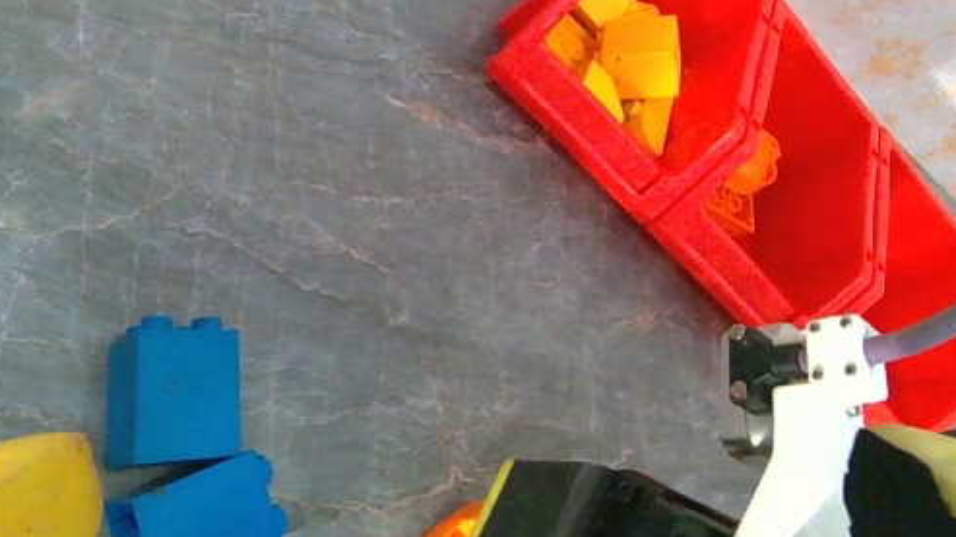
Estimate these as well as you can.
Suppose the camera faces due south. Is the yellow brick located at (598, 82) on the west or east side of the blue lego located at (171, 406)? west
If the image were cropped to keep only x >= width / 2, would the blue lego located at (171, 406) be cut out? yes
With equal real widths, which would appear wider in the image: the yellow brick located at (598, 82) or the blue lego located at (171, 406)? the blue lego
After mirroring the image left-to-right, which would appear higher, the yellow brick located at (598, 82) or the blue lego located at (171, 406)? the yellow brick
